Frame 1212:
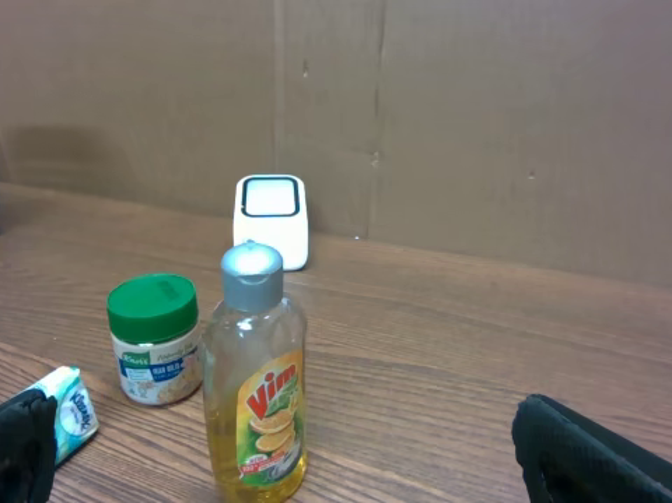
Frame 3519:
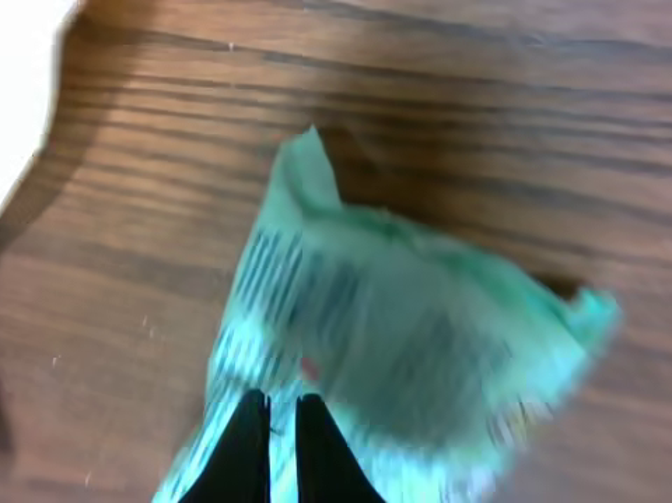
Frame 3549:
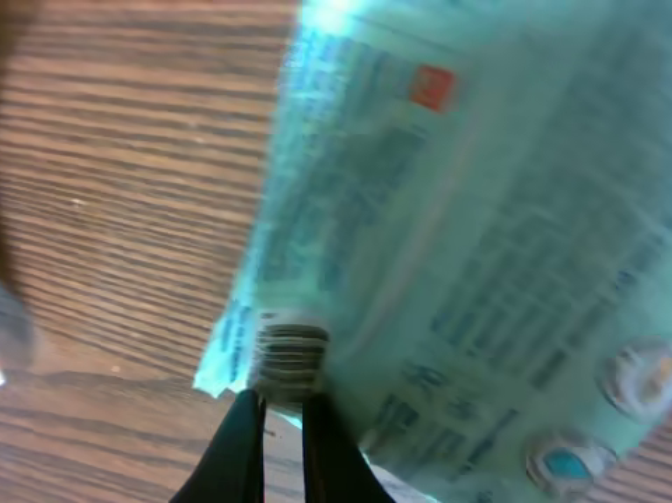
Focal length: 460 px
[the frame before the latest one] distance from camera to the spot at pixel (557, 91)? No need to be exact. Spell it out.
Ten centimetres
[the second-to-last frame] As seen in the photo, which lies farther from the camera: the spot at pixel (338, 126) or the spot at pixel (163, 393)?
The spot at pixel (163, 393)
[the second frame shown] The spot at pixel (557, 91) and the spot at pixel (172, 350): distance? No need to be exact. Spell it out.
Twelve centimetres
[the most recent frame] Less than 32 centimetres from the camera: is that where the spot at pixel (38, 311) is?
Yep
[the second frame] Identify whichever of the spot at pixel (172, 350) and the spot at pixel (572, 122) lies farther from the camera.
The spot at pixel (172, 350)
